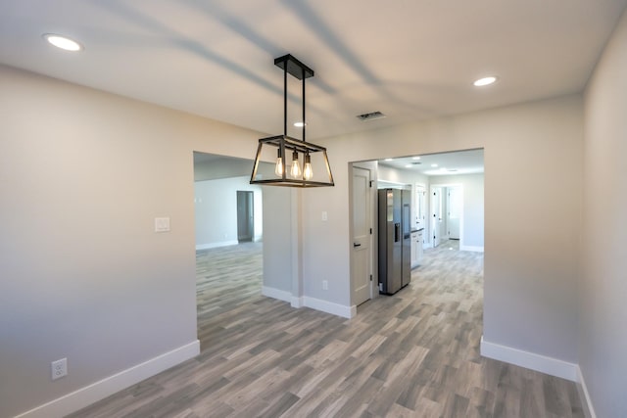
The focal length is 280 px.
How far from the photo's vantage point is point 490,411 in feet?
6.82

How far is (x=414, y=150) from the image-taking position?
3.21 m

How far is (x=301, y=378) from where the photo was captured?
2506 mm

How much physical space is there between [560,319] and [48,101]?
4481 mm

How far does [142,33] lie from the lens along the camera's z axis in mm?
1524

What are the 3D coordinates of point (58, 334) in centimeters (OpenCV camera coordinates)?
(-189, 93, 207)

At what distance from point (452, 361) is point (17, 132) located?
158 inches

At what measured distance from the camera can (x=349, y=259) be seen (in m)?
3.80

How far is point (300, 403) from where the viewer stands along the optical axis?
2184 millimetres

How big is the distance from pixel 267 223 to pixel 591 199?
3.82 meters

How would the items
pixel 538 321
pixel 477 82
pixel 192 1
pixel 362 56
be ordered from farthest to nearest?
pixel 538 321, pixel 477 82, pixel 362 56, pixel 192 1

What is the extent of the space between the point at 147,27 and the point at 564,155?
3238 millimetres

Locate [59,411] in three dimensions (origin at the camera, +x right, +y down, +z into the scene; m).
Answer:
(-1.85, 1.48, 2.04)

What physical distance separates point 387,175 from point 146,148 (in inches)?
214

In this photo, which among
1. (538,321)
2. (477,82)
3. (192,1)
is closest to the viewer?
(192,1)

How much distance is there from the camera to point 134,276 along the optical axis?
8.08 ft

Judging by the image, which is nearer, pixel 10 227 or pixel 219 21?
pixel 219 21

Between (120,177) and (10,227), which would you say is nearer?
(10,227)

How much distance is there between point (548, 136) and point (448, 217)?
971 cm

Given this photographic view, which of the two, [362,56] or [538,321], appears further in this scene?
[538,321]

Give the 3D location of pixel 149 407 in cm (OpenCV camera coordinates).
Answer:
(-126, 153, 215)

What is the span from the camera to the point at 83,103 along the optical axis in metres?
2.19

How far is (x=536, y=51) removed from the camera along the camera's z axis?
1.72 metres
